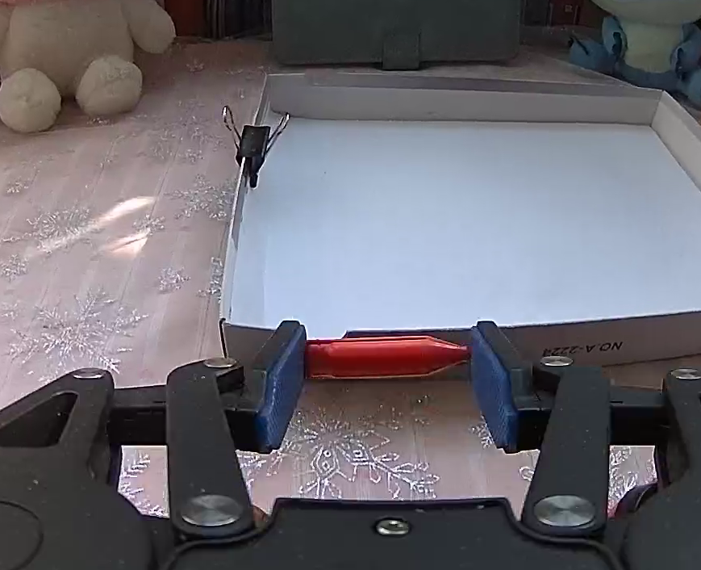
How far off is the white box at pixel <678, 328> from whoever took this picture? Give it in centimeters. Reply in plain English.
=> In this image, the depth of the white box at pixel <678, 328> is roughly 24.8 centimeters.
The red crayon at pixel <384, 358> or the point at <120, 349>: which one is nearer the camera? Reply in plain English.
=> Comparing how far the red crayon at pixel <384, 358> and the point at <120, 349> are from the camera, the nearer is the red crayon at pixel <384, 358>.
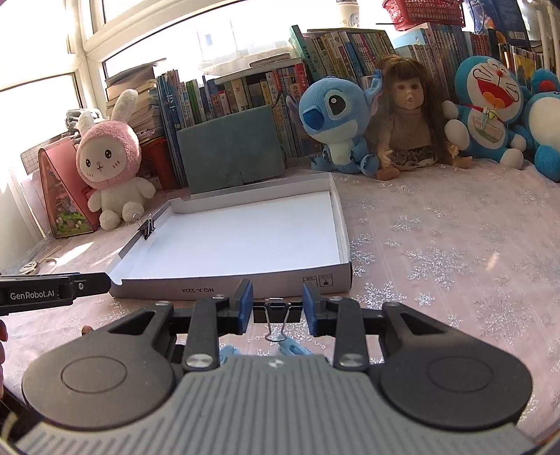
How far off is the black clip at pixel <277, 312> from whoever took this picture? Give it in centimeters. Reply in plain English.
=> In this image, the depth of the black clip at pixel <277, 312> is roughly 13.0 centimeters.
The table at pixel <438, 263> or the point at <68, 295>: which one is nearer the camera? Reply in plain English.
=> Comparing how far the table at pixel <438, 263> and the point at <68, 295> are from the camera, the nearer is the point at <68, 295>.
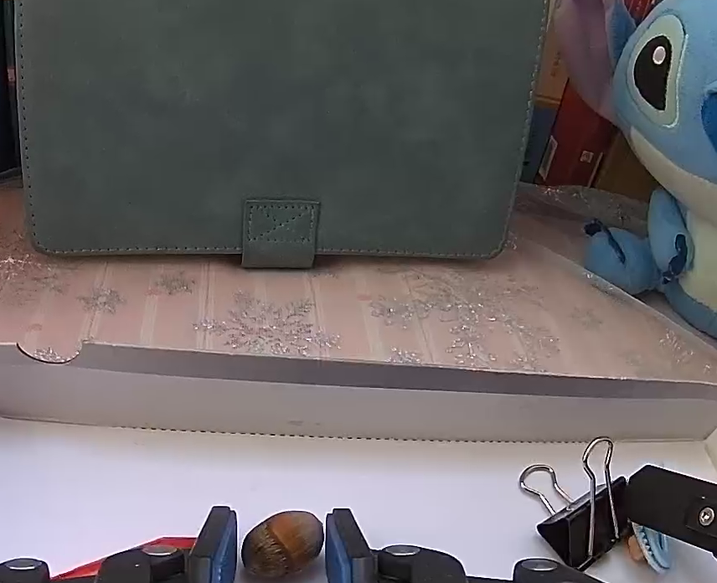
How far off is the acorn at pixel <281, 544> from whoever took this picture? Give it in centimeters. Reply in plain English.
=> In this image, the depth of the acorn at pixel <281, 544> is roughly 15.4 centimeters.
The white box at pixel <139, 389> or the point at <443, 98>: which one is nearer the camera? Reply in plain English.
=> Comparing how far the white box at pixel <139, 389> and the point at <443, 98> are from the camera, the nearer is the white box at pixel <139, 389>.
